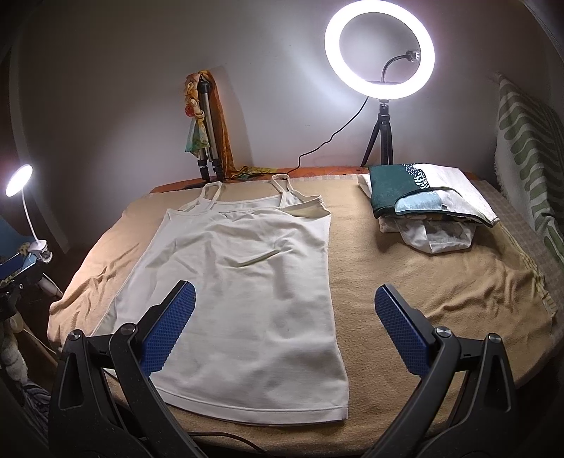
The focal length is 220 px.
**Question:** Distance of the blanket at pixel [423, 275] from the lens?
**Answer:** 273 millimetres.

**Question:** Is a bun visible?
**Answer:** No.

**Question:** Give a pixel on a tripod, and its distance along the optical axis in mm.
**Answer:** [384, 128], 483 millimetres

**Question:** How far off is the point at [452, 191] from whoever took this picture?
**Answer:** 344 millimetres.

